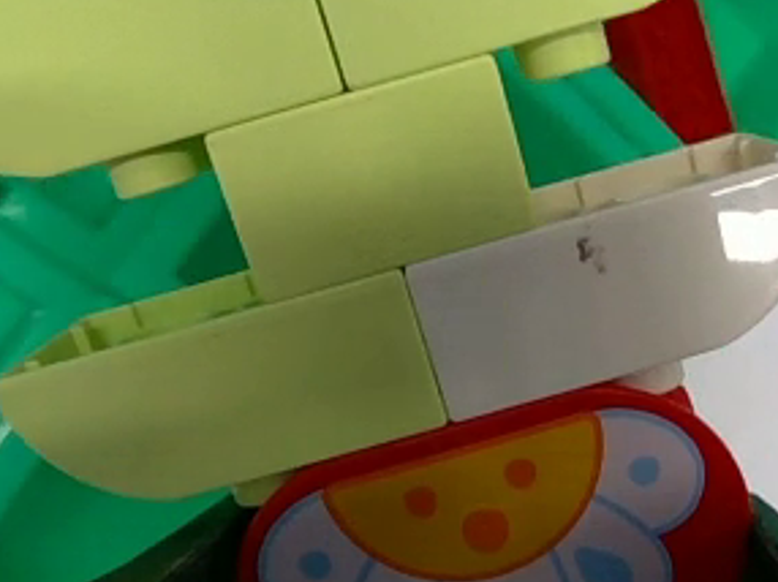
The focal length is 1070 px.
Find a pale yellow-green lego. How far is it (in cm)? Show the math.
Position in the image: (387, 175)
Edge pixels: (236, 218), (516, 139)
Apparent size = √((516 − 236)² + (218 − 139)²) = 291 px
True size ≈ 3.0 cm
Distance from the camera = focal length × true size ÷ apparent size = 1070 × 3.0 ÷ 291 = 11.0 cm
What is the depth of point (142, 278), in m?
0.253
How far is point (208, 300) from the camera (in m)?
0.122
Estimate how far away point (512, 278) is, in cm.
11.5
